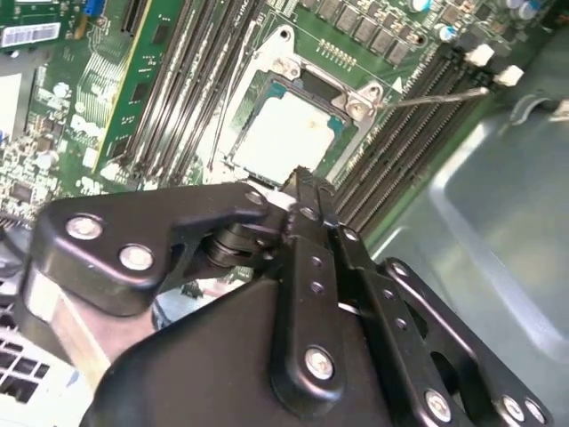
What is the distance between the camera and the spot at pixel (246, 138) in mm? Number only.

199

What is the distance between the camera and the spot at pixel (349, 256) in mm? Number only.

114

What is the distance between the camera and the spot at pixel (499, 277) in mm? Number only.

151

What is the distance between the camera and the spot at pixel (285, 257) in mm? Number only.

95

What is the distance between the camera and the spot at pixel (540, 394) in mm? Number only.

117

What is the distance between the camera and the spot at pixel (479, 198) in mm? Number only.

182

